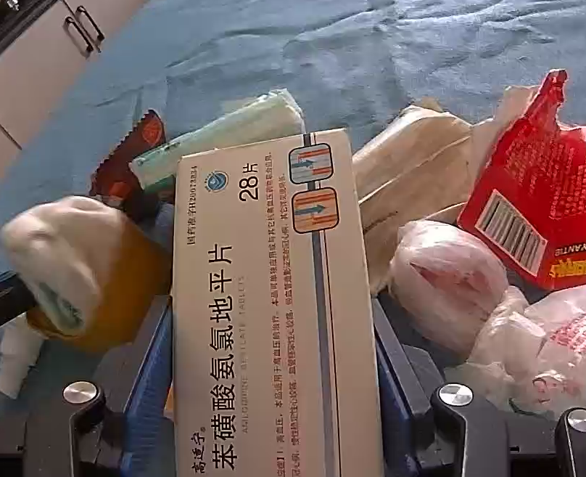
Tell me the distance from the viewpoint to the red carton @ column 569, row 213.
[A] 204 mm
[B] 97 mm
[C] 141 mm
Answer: C
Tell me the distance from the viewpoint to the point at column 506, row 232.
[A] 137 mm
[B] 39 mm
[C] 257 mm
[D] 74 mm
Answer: A
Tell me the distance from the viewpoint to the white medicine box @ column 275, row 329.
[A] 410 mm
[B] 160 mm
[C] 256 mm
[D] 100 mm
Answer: D
